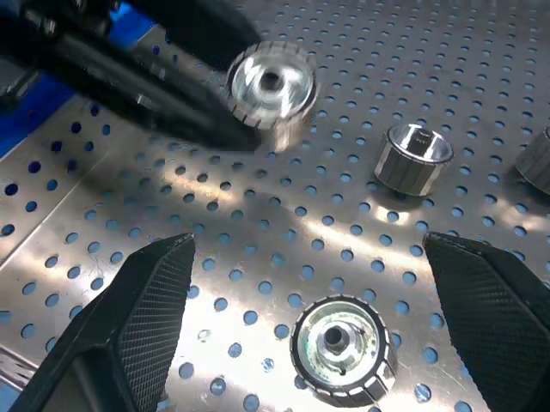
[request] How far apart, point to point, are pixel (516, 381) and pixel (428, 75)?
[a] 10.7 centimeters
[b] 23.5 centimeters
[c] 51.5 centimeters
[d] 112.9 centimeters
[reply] [b] 23.5 centimeters
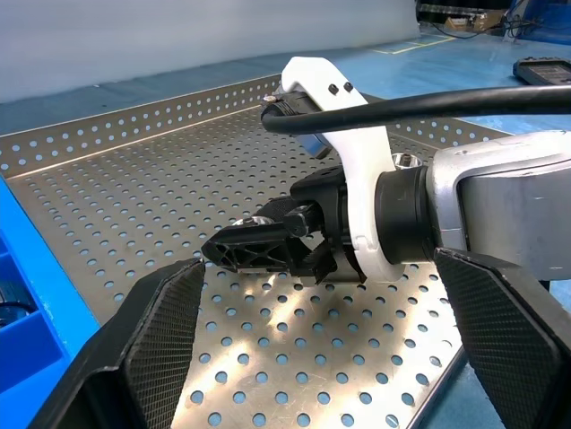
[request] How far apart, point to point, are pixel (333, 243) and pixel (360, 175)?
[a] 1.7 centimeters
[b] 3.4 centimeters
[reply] [b] 3.4 centimeters
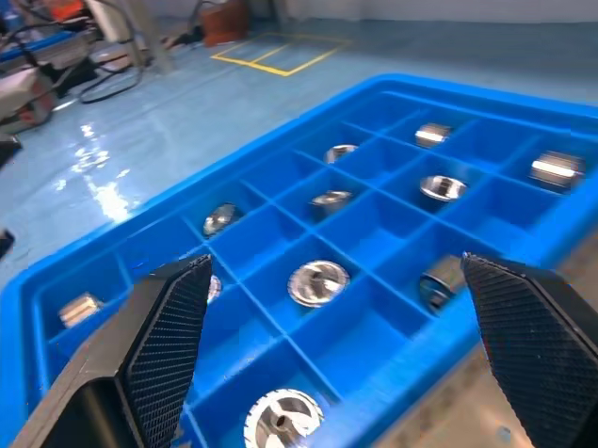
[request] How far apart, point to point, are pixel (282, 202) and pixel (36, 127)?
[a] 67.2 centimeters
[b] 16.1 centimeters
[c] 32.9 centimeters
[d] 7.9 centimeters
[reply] [a] 67.2 centimeters
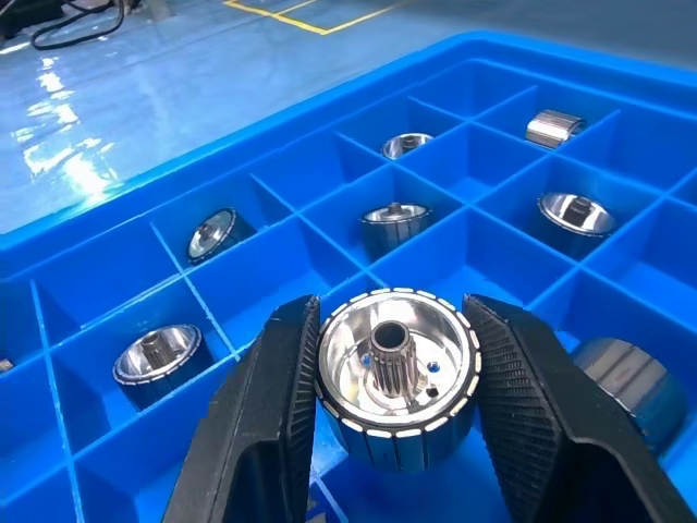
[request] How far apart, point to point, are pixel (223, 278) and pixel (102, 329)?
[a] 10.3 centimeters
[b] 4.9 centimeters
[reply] [b] 4.9 centimeters
